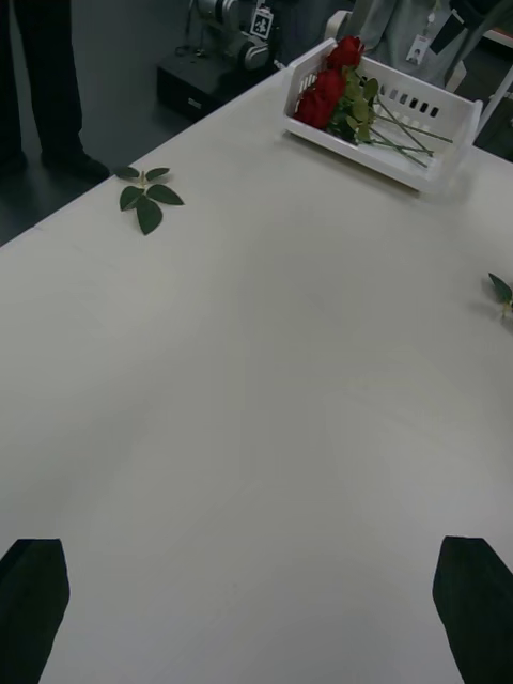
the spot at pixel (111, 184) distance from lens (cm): 64.5
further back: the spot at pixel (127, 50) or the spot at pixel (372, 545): spot at pixel (127, 50)
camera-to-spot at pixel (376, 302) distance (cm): 61.0
